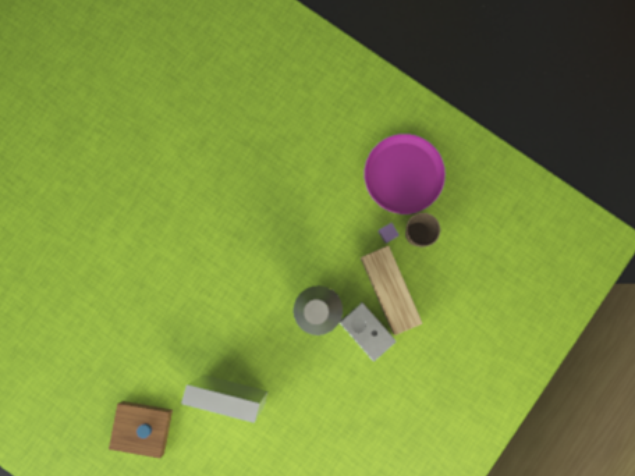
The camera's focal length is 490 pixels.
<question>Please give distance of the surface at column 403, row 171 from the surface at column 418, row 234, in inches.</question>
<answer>4</answer>
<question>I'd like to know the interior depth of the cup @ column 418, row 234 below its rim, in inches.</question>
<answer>2</answer>
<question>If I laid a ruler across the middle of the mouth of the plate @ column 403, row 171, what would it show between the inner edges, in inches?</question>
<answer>5</answer>
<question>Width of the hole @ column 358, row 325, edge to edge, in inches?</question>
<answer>1</answer>
